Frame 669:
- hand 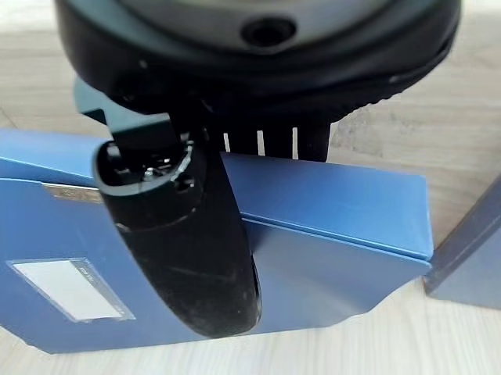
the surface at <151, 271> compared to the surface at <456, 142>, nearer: surface at <151, 271>
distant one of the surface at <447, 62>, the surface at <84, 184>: surface at <447, 62>
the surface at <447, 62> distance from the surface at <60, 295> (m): 0.297
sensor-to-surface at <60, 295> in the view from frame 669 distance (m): 0.161
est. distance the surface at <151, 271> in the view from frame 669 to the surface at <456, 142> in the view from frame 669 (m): 0.229
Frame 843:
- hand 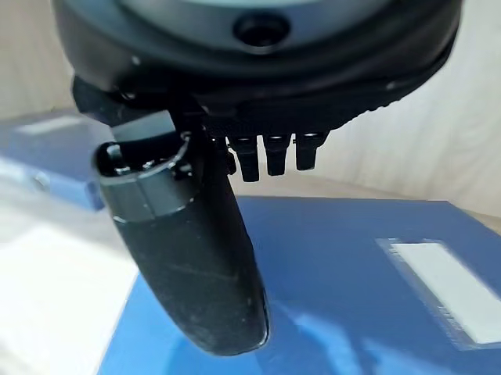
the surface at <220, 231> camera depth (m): 0.067
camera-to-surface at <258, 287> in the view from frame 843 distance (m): 0.083
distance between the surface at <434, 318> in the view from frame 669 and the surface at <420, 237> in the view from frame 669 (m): 0.217
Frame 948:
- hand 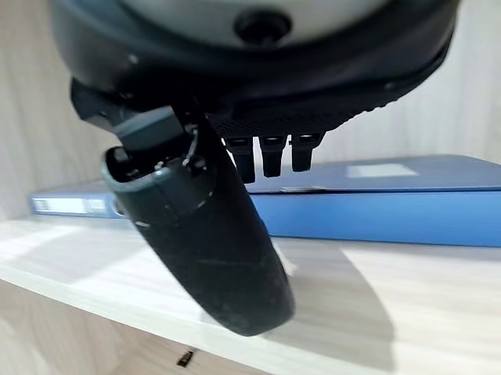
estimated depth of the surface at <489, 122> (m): 0.301
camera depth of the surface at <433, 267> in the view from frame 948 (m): 0.144
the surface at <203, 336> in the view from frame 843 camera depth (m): 0.079
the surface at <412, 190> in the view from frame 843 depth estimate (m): 0.337
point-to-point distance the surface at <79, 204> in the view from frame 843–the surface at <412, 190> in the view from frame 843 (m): 0.431
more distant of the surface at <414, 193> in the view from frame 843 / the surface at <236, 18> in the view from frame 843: surface at <414, 193> in the view from frame 843
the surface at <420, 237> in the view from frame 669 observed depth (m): 0.088
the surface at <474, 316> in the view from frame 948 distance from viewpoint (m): 0.110
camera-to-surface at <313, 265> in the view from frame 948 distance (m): 0.155
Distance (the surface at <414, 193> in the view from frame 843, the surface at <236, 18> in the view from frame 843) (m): 0.380
